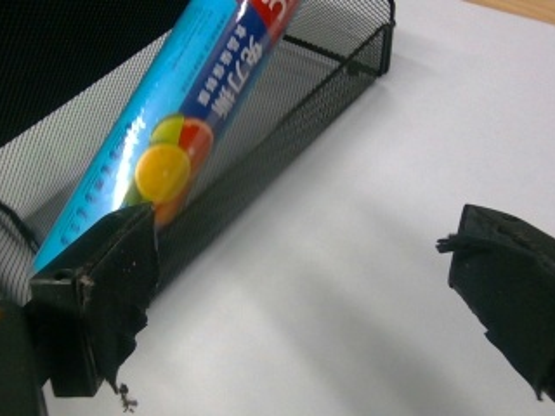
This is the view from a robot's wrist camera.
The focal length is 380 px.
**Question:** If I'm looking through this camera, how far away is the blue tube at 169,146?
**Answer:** 20.8 centimetres.

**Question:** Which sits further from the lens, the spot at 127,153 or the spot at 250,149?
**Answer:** The spot at 250,149.

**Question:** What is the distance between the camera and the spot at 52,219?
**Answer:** 31.0 centimetres.

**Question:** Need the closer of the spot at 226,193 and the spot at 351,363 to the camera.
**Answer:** The spot at 351,363.

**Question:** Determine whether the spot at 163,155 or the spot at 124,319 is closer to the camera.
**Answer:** The spot at 124,319.

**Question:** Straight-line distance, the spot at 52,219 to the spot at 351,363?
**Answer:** 26.2 centimetres.

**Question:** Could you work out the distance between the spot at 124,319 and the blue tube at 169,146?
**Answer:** 14.7 centimetres.

